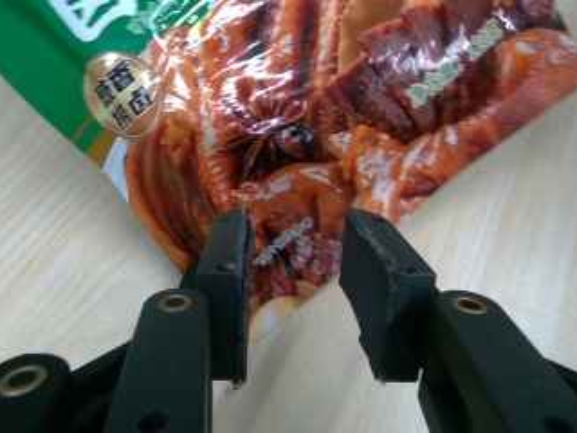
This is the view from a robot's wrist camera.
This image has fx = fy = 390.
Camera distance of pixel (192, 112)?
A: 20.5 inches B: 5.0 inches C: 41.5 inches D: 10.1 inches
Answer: B
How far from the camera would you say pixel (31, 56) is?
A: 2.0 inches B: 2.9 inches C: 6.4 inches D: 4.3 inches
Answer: D
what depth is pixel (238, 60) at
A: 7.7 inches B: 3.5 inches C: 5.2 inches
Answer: C
